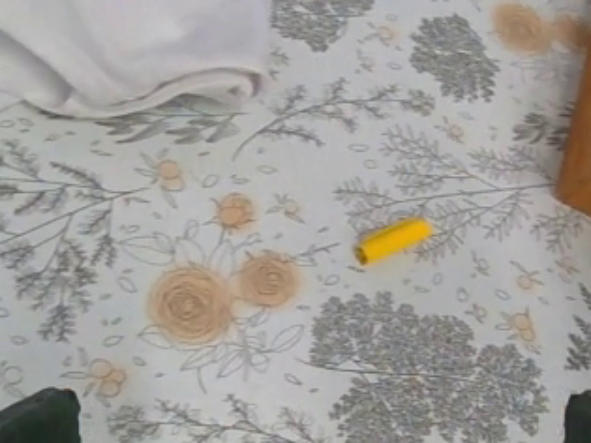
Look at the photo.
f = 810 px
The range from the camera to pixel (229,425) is 36.4 cm.
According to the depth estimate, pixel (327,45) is 47.4 cm from the camera.
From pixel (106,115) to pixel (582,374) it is 28.3 cm.
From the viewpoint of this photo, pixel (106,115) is 40.0 cm away.
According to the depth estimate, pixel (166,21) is 39.9 cm from the camera.
